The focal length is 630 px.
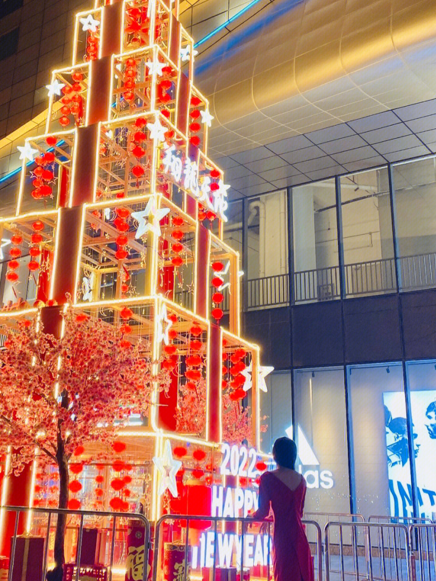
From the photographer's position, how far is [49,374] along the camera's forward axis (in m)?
7.88

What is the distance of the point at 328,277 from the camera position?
17.8 m

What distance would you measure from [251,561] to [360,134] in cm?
1074

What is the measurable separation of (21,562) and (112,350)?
2.68 metres

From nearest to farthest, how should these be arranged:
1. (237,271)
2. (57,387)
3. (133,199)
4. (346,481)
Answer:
1. (57,387)
2. (133,199)
3. (237,271)
4. (346,481)

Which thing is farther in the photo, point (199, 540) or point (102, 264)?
point (102, 264)

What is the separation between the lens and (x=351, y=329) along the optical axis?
54.6ft

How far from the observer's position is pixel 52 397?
785cm

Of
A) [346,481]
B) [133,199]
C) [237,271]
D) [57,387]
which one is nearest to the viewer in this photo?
[57,387]

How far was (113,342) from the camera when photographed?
879cm

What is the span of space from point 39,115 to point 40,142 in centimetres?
189

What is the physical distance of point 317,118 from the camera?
48.5 ft

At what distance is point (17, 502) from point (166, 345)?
9.73 feet

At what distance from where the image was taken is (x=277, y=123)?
49.5ft

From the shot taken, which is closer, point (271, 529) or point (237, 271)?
point (271, 529)

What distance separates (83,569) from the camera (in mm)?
7183

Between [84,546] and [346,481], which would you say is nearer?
[84,546]

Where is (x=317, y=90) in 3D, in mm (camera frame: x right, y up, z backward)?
(2223, 4486, -13907)

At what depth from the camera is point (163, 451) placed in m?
8.37

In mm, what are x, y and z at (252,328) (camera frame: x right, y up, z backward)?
(989, -1093, -18324)

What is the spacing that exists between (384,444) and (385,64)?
9.16 meters

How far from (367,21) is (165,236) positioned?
6552 millimetres

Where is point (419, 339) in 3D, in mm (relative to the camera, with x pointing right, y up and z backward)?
(4920, -1198, -15609)
